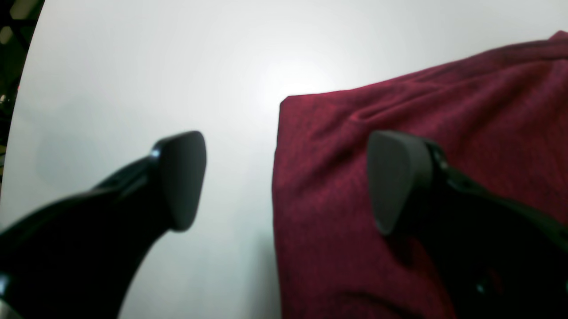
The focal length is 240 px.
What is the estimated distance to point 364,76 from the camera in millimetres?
162

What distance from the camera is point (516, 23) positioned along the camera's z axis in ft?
0.458

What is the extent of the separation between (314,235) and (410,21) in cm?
15.4

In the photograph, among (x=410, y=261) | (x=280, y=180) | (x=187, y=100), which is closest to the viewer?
(x=410, y=261)

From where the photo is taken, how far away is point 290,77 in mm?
181

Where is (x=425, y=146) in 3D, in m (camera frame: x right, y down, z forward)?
(0.040, -0.004, 0.070)

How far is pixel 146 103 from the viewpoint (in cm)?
22.5

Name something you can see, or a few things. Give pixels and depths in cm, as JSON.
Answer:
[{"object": "shirt", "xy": [399, 88], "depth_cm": 14.4}]

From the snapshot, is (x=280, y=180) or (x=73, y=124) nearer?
(x=280, y=180)

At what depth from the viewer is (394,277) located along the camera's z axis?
0.113m

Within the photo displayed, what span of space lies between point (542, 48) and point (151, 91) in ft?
0.928

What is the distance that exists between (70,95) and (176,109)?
168 mm

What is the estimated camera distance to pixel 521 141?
0.116 m

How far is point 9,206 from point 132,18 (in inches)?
9.81

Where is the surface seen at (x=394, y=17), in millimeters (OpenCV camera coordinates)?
(73, -101, 166)

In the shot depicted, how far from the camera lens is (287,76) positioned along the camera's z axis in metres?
0.182

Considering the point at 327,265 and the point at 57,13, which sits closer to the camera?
the point at 327,265

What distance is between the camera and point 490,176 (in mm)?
117
